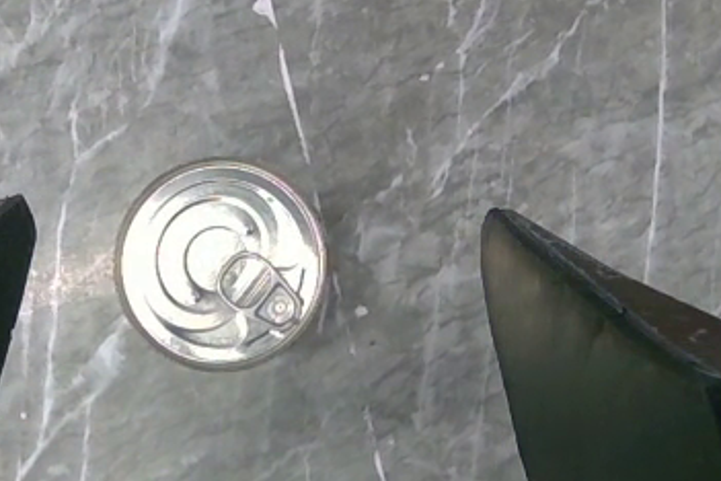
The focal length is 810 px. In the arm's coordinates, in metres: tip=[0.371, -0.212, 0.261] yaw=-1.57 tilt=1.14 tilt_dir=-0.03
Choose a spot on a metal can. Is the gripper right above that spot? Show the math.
Metal can: pixel (220, 257)
Spot straight below the gripper: (239, 278)
Offset right in the picture ≈ -0.007 m
Offset up in the picture ≈ 0.007 m
Picture right, in the arm's axes = (cos(yaw), sin(yaw)) = (cos(-1.57), sin(-1.57)) = (0.001, -1.000)
Picture up, in the arm's axes = (-sin(yaw), cos(yaw)) = (1.000, 0.001)
Move = offset right * picture right + offset up * picture up = -0.007 * (0.001, -1.000) + 0.007 * (1.000, 0.001) = (0.007, 0.007) m
New position = tip + move = (0.371, -0.212) + (0.007, 0.007) = (0.378, -0.205) m
Length of the move = sqrt(0.007^2 + 0.007^2) = 0.010 m
Lined up (within 0.02 m)? 0.010 < 0.02, so yes
